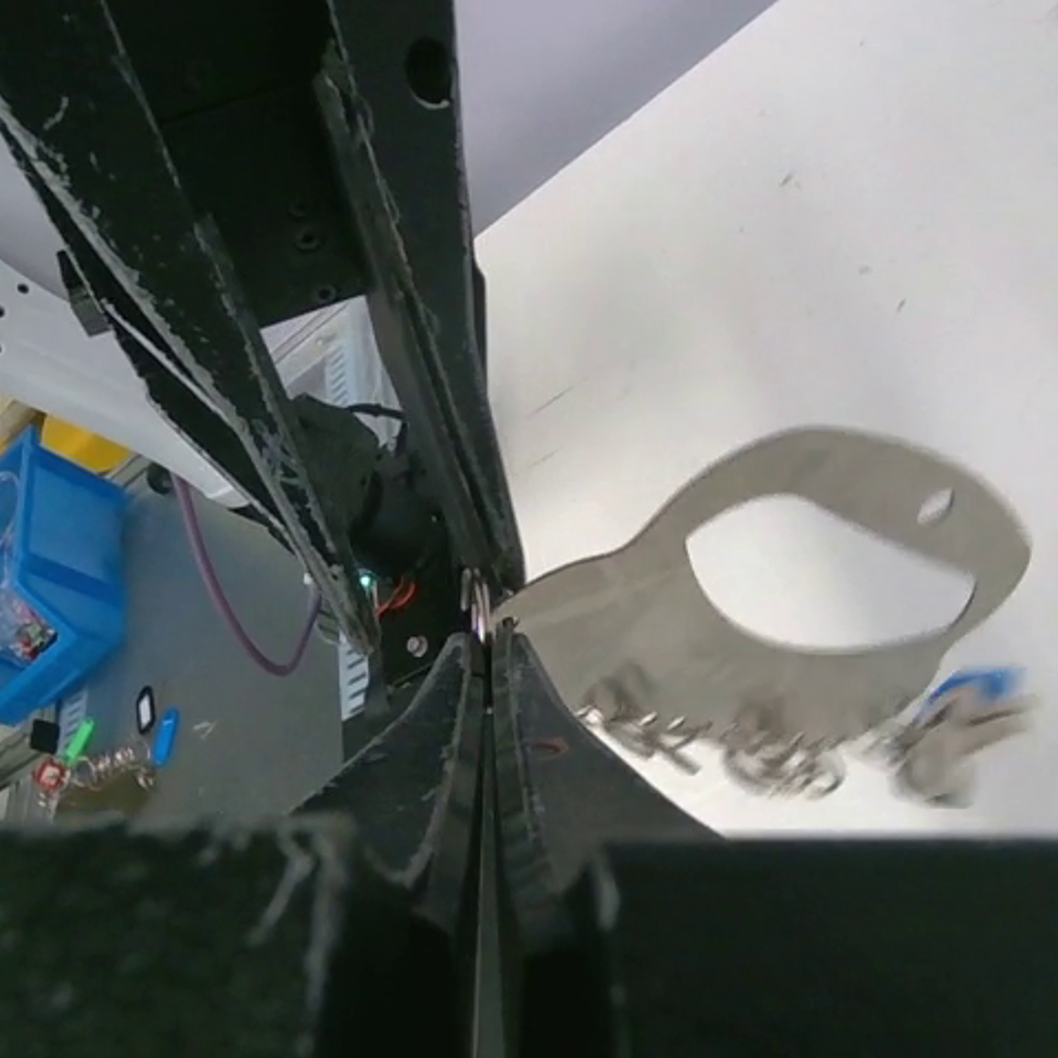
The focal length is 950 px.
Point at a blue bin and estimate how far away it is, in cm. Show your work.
Pixel: (34, 523)
Endpoints: (13, 724), (53, 454)
Apparent size = √((53 − 13)² + (724 − 454)²) = 273 px
Real size ≈ 26.1 cm
Depth = focal length × real size / apparent size = 950 × 26.1 / 273 = 90.8 cm
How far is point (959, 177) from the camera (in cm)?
50.3
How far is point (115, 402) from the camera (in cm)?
50.6
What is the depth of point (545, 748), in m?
0.095
